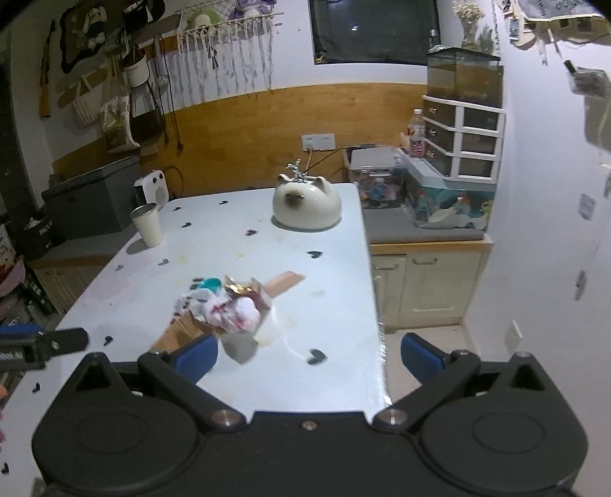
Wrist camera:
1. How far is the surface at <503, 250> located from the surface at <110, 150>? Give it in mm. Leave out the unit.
2153
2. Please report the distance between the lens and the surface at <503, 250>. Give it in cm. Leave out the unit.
90.5
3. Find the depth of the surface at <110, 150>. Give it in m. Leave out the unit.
1.353
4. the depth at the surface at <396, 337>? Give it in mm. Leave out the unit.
1308
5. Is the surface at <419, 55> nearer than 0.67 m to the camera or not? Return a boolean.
False
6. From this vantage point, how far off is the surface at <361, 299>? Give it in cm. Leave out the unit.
47.4
